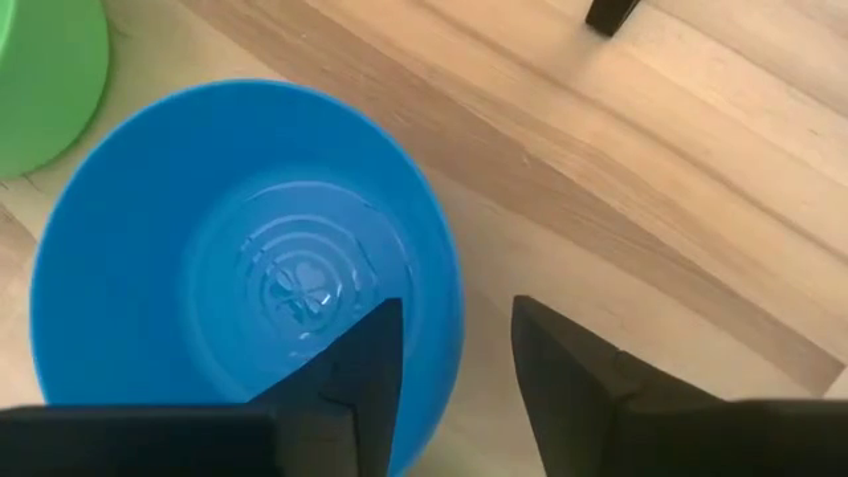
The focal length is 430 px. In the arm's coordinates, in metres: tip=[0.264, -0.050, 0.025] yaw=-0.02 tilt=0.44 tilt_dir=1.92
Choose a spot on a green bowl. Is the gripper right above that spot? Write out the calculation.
Green bowl: pixel (54, 32)
Spot straight below the gripper: (470, 301)
Gap right in the image ≈ -0.130 m
Gap up in the image ≈ 0.085 m
Image right, in the arm's axes = (cos(yaw), sin(yaw)) = (cos(-0.02), sin(-0.02)) = (1.000, -0.020)
Image up, in the arm's axes = (-sin(yaw), cos(yaw)) = (0.020, 1.000)
Move = gap right × image right + gap up × image up = -0.130 × (1.000, -0.020) + 0.085 × (0.020, 1.000) = (-0.128, 0.088) m
New position = tip + move = (0.264, -0.050) + (-0.128, 0.088) = (0.136, 0.038) m
Distance to move = √((-0.128)² + 0.088²) = 0.155 m
Lined up (within 0.02 m)? 0.155 ≥ 0.02, so no
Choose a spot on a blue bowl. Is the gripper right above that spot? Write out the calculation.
Blue bowl: pixel (248, 219)
Spot straight below the gripper: (470, 301)
Gap right in the image ≈ -0.077 m
Gap up in the image ≈ 0.027 m
Image right, in the arm's axes = (cos(yaw), sin(yaw)) = (cos(-0.02), sin(-0.02)) = (1.000, -0.020)
Image up, in the arm's axes = (-sin(yaw), cos(yaw)) = (0.020, 1.000)
Move = gap right × image right + gap up × image up = -0.077 × (1.000, -0.020) + 0.027 × (0.020, 1.000) = (-0.076, 0.029) m
New position = tip + move = (0.264, -0.050) + (-0.076, 0.029) = (0.188, -0.021) m
Distance to move = √((-0.076)² + 0.029²) = 0.081 m
Lined up (within 0.02 m)? 0.081 ≥ 0.02, so no
